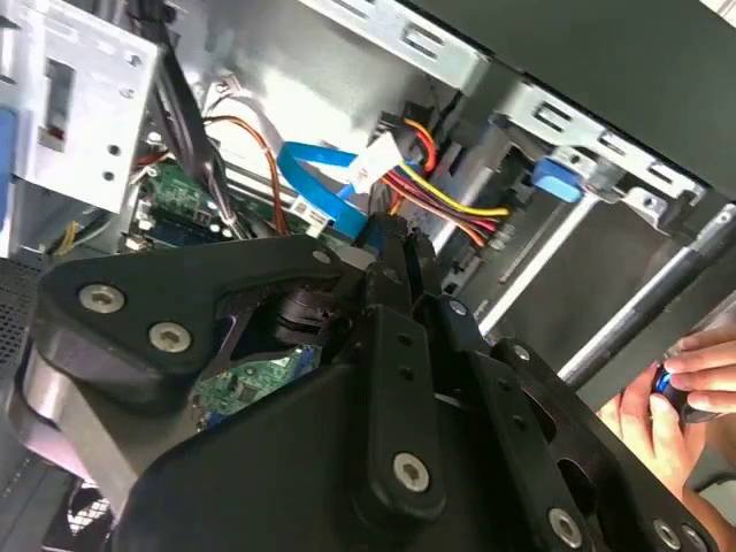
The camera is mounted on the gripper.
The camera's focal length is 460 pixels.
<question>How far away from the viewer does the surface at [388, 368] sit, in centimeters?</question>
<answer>8.0cm</answer>
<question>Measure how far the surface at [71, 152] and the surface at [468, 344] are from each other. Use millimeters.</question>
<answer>140mm</answer>
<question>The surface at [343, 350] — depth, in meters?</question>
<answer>0.098m</answer>
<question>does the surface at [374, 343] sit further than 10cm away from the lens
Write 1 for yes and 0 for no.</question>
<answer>0</answer>
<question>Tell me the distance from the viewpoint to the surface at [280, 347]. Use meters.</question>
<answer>0.108m</answer>
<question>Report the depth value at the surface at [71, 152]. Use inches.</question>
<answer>5.9in</answer>
